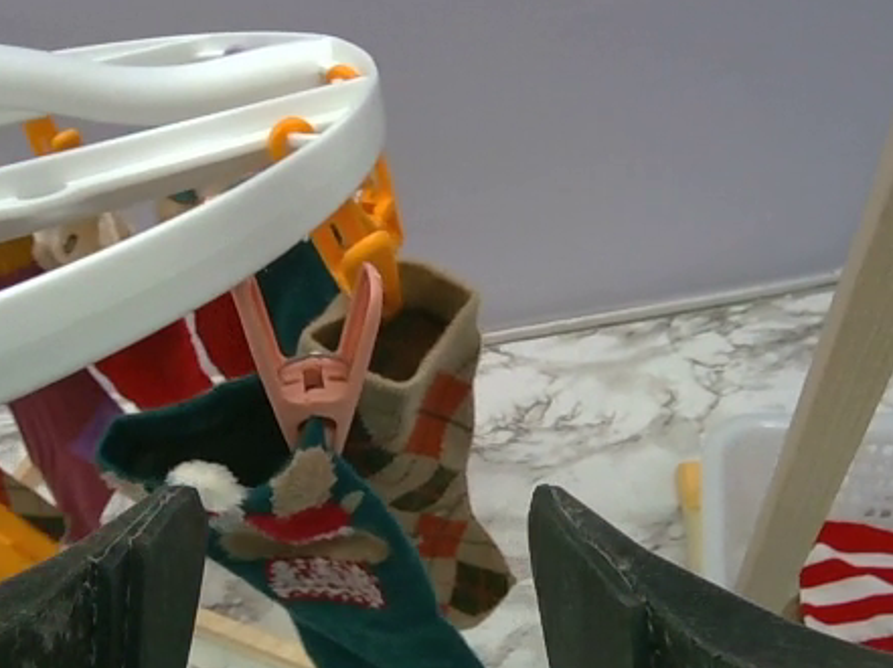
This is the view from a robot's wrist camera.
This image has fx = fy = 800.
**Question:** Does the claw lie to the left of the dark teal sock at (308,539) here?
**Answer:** no

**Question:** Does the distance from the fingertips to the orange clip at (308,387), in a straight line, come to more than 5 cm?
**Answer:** yes

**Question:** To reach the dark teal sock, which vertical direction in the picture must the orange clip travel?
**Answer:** down

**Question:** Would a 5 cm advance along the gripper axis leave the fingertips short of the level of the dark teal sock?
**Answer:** no

